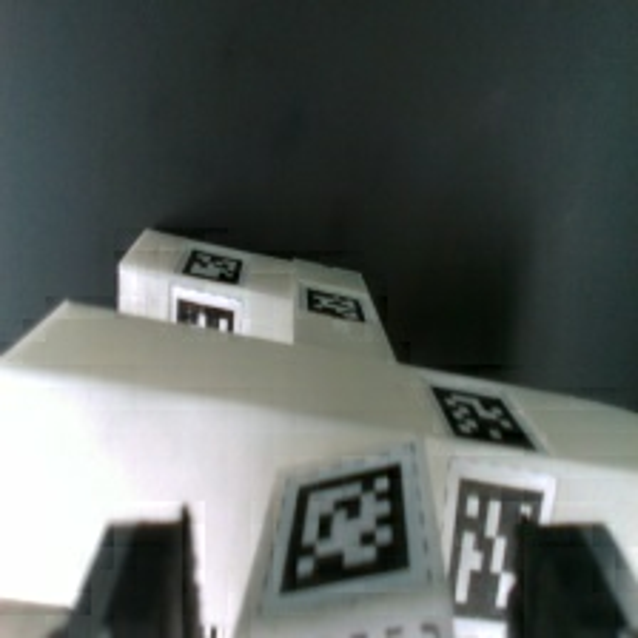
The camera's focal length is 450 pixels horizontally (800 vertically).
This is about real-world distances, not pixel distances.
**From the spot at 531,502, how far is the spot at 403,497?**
43 mm

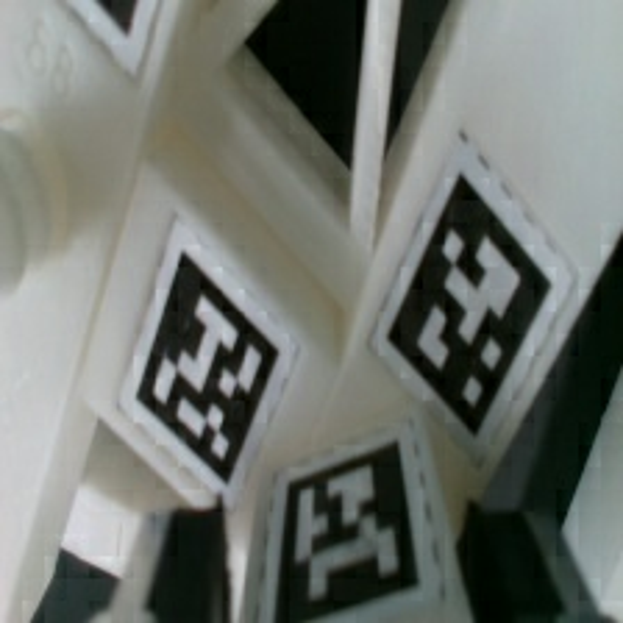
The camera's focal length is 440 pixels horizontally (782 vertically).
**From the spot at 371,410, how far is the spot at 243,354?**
24 mm

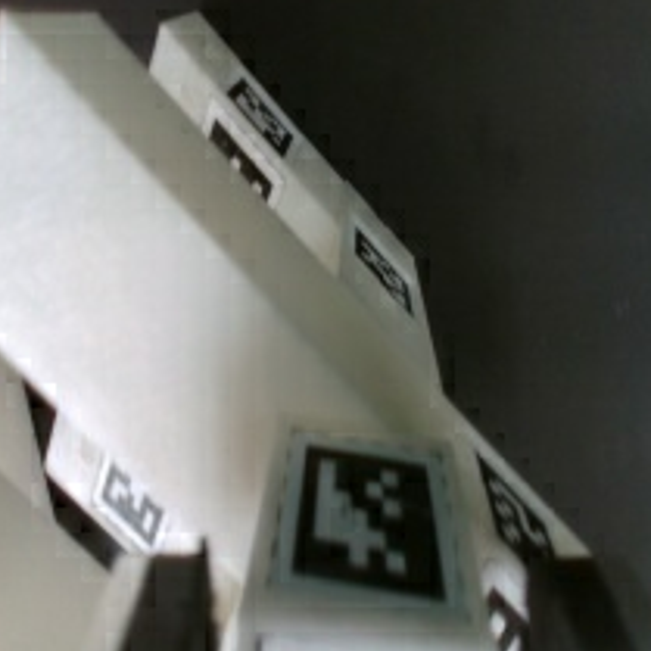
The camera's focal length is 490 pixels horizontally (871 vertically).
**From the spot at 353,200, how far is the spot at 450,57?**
42 mm

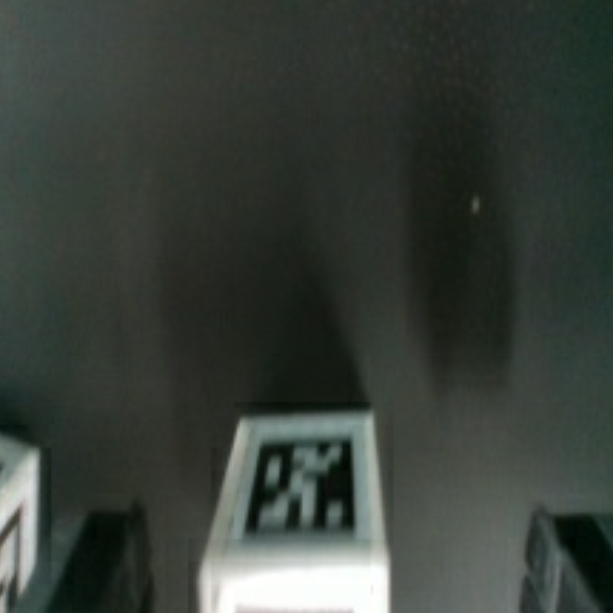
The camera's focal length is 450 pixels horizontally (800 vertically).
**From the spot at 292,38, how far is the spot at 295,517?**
53 mm

